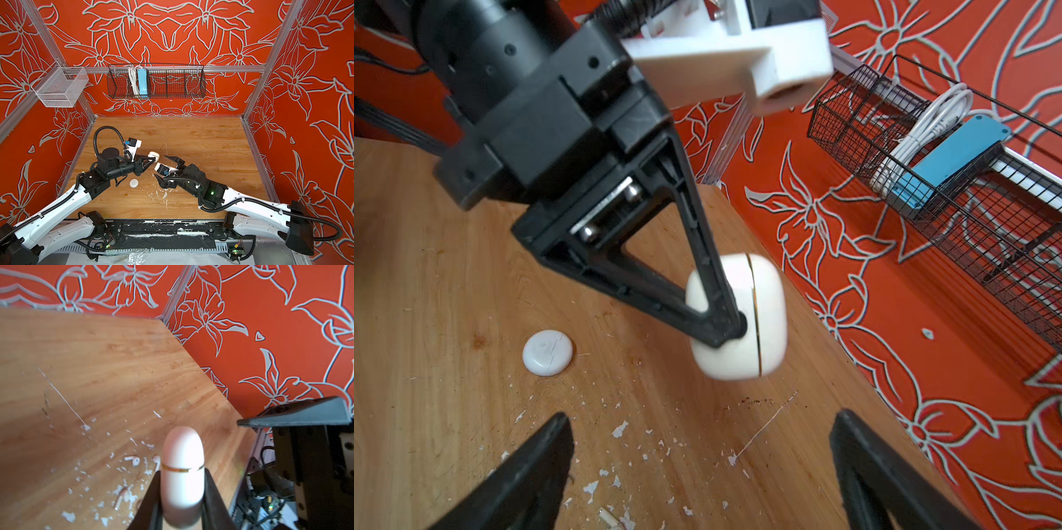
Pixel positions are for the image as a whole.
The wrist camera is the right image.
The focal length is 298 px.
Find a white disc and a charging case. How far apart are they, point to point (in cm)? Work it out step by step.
White disc: pixel (548, 353), depth ~ 32.4 cm
Charging case: pixel (766, 317), depth ~ 13.0 cm
Offset across the image ~ 20.9 cm
Depth offset = 32.4 - 13.0 = 19.4 cm
Straight-line distance = sqrt(offset across the image**2 + depth offset**2) = sqrt(20.9**2 + 19.4**2) = 28.5 cm
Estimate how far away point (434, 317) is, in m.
0.317
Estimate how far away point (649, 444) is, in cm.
32.9
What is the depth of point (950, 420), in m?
0.516
